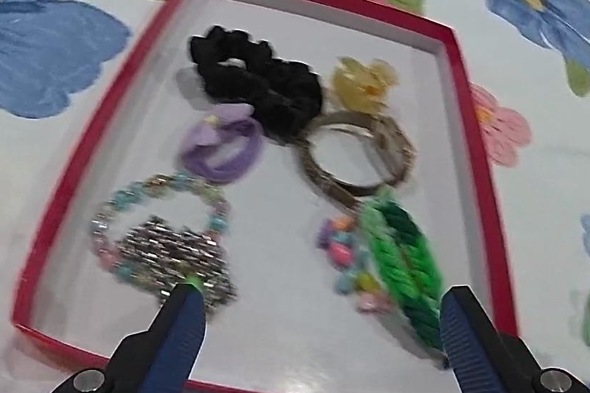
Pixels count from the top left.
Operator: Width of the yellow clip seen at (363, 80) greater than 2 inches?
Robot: No
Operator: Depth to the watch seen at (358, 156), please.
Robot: 10 inches
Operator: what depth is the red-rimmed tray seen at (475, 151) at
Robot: 10 inches
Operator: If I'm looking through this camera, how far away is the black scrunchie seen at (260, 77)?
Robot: 10 inches
